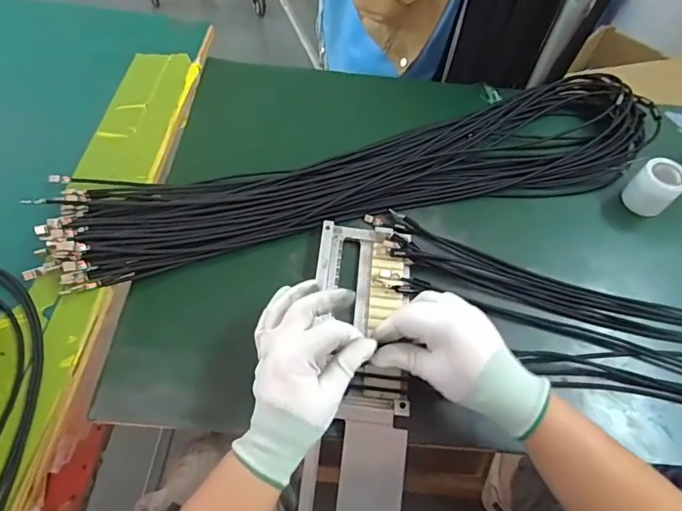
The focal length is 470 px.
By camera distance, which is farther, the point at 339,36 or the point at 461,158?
the point at 339,36

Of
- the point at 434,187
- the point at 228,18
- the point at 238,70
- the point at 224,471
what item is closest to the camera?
the point at 224,471

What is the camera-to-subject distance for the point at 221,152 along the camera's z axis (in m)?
0.681

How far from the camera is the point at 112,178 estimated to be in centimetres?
52.9

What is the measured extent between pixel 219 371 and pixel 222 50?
70.60 inches

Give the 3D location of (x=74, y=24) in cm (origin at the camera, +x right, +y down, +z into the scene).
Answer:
(-45.0, -39.2, 80.3)

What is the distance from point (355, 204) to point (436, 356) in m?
0.230

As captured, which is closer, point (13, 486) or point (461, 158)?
point (13, 486)

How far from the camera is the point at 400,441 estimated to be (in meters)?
0.419

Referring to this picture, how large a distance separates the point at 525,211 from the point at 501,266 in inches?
4.22

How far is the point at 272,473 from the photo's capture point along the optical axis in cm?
35.8

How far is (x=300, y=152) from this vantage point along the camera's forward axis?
2.287 ft

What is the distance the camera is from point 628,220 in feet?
1.902

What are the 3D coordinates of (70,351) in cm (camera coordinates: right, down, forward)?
(-24.5, 8.7, 43.0)

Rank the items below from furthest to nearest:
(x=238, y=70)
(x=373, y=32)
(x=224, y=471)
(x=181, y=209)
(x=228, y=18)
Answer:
(x=228, y=18), (x=373, y=32), (x=238, y=70), (x=181, y=209), (x=224, y=471)

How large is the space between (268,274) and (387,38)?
539mm

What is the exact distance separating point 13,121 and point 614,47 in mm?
1709

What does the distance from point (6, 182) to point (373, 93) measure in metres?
0.647

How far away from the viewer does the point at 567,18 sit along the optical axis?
1.993 ft

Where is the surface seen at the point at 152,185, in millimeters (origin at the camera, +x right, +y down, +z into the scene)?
(-211, -78, 530)

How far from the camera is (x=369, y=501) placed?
0.416 metres

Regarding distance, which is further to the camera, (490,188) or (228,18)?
(228,18)

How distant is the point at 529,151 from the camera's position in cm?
61.8
